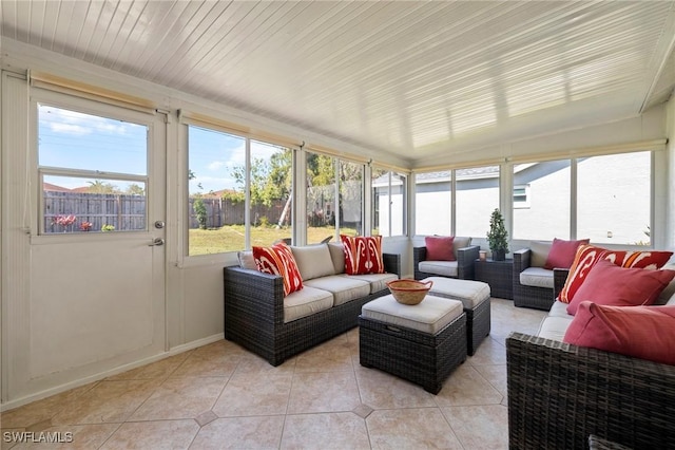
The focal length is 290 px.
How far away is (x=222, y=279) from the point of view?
9.39ft

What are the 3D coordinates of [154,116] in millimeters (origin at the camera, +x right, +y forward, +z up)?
(-1556, 2443, 919)

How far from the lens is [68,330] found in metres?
2.02

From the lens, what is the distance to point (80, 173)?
2.08 metres

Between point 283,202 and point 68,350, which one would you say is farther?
point 283,202

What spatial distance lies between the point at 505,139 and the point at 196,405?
5.08m

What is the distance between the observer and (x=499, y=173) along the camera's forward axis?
471 centimetres

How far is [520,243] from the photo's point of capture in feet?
14.7

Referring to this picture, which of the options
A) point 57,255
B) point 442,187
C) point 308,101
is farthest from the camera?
point 442,187

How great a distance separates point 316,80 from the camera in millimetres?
2467

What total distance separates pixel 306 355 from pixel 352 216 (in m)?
2.56

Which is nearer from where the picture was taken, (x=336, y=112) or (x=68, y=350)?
(x=68, y=350)

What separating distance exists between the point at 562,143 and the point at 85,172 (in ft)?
18.1

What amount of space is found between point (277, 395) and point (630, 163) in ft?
16.1

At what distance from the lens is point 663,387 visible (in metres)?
0.83

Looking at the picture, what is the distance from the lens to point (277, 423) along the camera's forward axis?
165 cm

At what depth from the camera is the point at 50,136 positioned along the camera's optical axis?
6.47 feet

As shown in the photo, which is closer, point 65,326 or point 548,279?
point 65,326

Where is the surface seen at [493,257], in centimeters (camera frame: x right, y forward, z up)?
(238, 439, -49)

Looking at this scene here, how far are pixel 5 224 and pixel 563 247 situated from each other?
17.8ft

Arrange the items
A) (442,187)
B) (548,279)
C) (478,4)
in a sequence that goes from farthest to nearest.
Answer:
(442,187)
(548,279)
(478,4)

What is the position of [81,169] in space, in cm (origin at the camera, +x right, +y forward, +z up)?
(-186, 209, 40)

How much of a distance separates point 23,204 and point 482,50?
327cm
